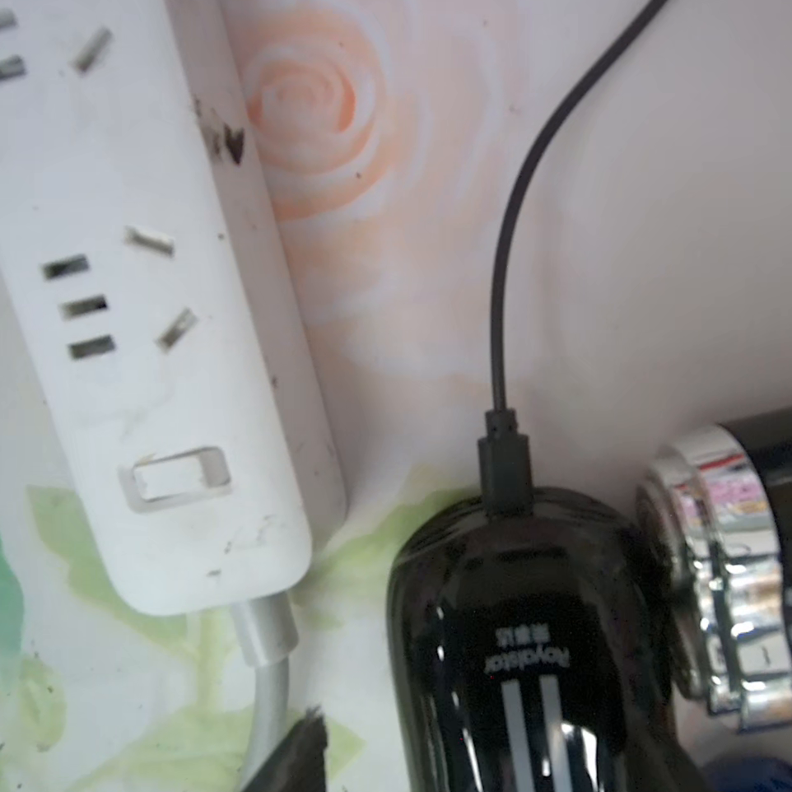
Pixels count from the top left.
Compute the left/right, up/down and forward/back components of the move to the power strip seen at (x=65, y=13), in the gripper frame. left 6.6 cm, up 10.3 cm, forward 4.3 cm
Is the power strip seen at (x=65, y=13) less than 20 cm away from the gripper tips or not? yes
